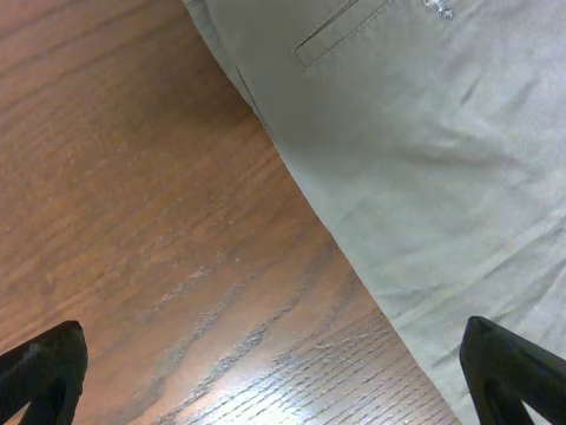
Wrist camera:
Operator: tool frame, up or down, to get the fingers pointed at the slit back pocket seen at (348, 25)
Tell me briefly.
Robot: It's up.
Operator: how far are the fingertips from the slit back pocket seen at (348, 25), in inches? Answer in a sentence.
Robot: Measured from the fingertips, the slit back pocket seen at (348, 25) is 6.4 in away.
